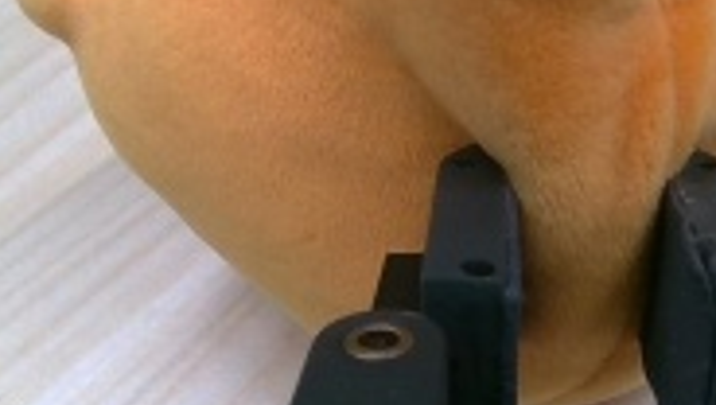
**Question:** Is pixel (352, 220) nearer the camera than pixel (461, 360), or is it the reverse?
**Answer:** pixel (461, 360)

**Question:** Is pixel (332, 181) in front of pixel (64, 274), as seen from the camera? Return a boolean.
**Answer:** true

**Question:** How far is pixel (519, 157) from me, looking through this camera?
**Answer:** roughly 0.090 metres

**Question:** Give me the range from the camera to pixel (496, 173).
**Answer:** roughly 0.094 metres

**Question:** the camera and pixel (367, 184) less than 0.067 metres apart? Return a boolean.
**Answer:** false

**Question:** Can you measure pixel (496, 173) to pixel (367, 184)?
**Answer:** roughly 0.018 metres

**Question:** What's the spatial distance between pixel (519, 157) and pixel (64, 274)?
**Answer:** roughly 0.133 metres

